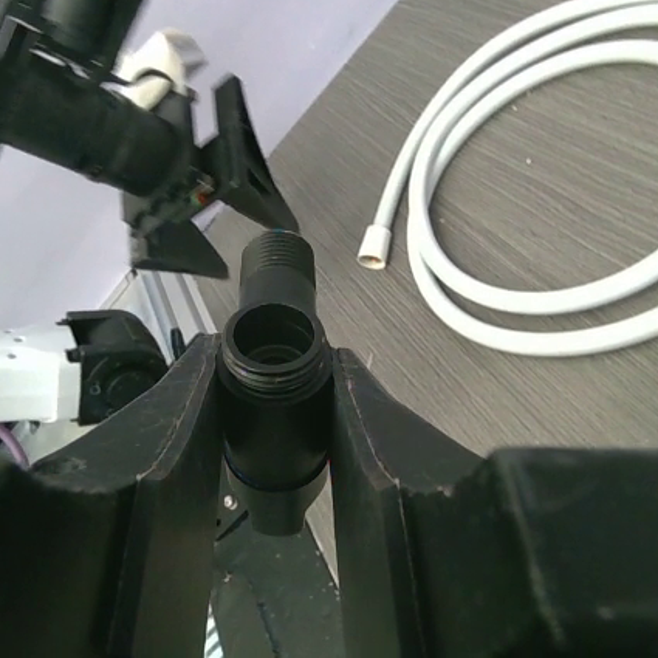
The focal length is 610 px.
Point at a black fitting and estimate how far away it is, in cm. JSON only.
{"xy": [276, 356], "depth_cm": 12.9}
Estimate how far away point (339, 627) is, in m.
0.367
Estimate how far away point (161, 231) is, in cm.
44.4
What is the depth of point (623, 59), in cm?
40.0
